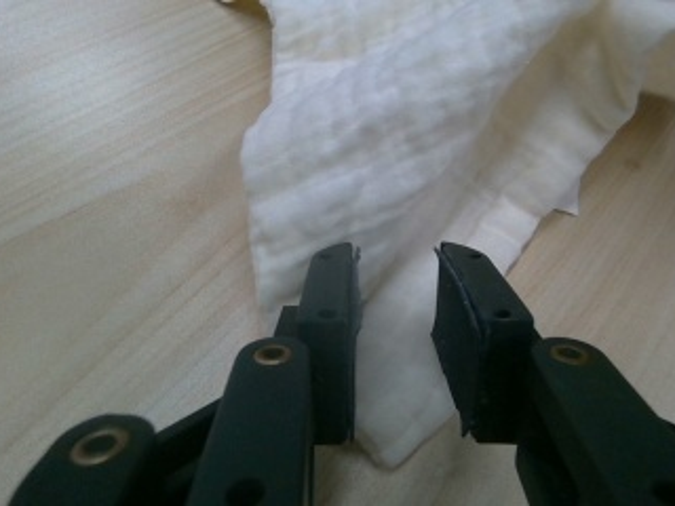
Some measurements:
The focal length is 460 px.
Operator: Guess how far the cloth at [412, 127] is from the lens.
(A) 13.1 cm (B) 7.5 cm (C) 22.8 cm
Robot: A
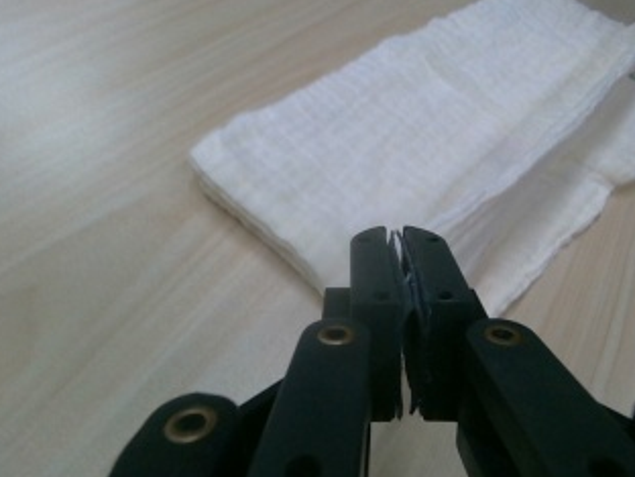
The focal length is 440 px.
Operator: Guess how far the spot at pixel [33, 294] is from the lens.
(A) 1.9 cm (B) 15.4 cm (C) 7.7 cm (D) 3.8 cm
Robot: B
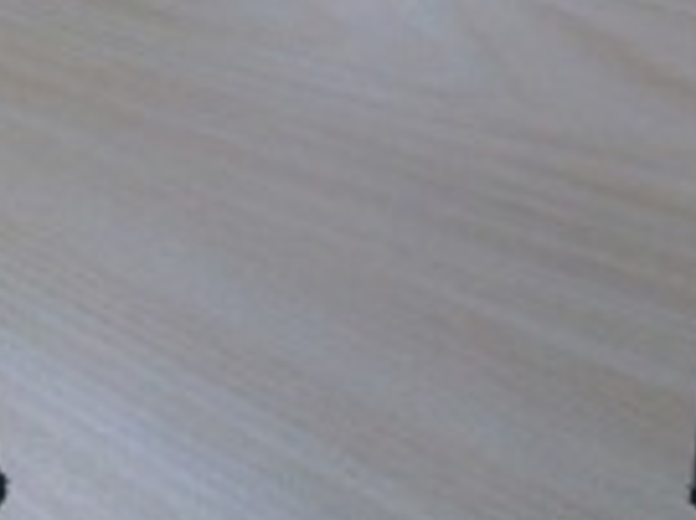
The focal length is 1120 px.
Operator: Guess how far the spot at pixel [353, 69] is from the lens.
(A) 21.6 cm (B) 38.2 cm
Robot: A
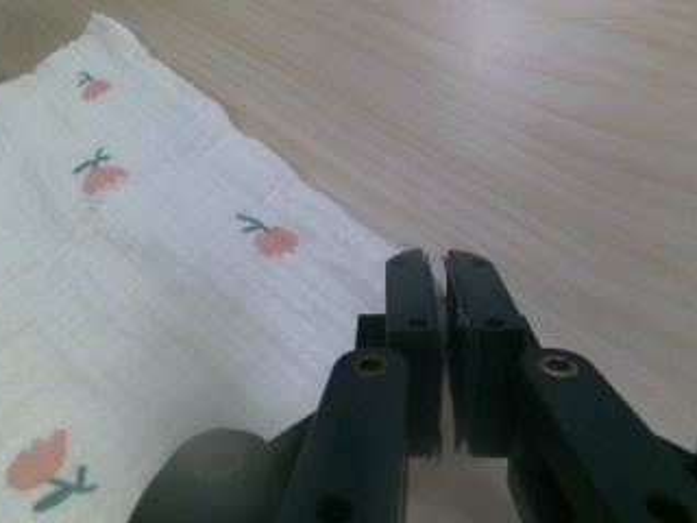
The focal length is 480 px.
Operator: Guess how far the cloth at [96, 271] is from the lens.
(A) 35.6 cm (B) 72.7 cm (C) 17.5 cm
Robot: C
